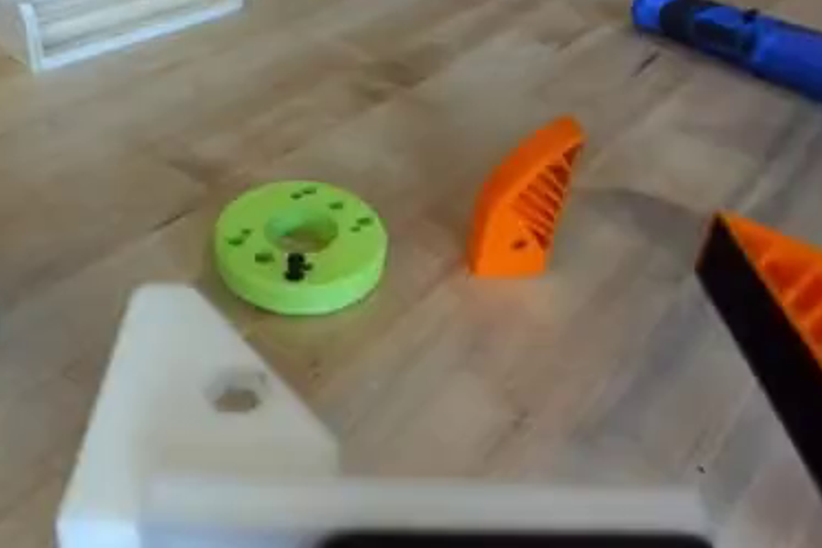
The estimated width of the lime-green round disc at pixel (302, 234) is 87mm.
